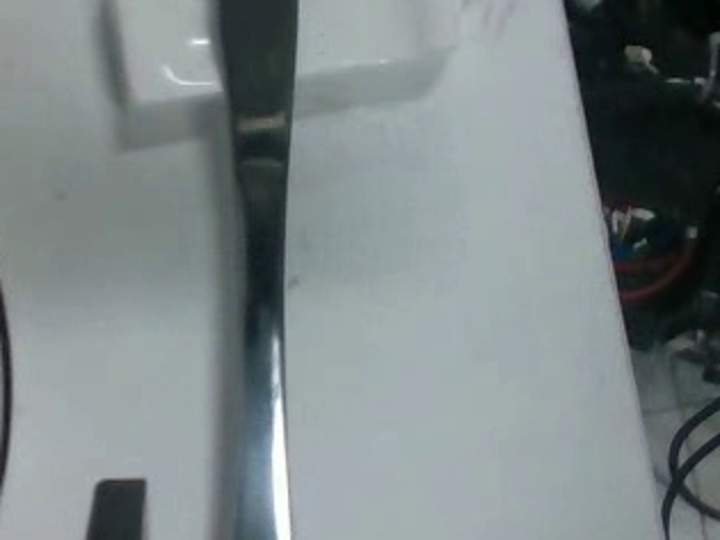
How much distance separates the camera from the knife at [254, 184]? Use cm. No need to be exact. About 29 centimeters.
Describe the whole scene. A long, shiny metal piece that looks like a utensil runs from top to bottom over a white tabletop, with a glossy white dish or tray near the top. A small black object pokes in at the bottom left. Beyond the table's right edge is a dark, cluttered area with red and black cables.
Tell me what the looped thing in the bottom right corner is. It is a black cable lying in loops.
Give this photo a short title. Shiny metal utensil over a white surface
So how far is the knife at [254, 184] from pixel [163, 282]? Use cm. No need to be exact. Approximately 3 centimeters.
